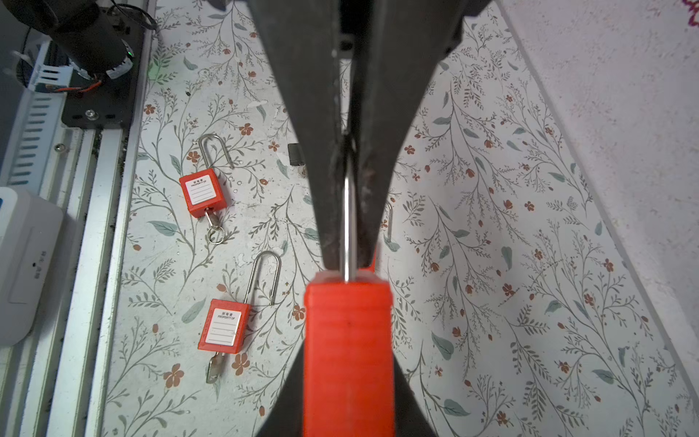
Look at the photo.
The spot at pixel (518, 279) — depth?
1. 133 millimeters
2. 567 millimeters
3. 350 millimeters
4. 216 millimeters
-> 3
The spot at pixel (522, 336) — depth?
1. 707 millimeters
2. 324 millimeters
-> 2
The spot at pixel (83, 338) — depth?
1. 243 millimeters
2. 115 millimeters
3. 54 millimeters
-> 1
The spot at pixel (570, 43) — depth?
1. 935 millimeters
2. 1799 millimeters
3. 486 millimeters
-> 3
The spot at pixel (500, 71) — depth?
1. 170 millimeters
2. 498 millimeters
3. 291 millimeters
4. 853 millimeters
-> 2
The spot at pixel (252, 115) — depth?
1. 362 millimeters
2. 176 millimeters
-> 1
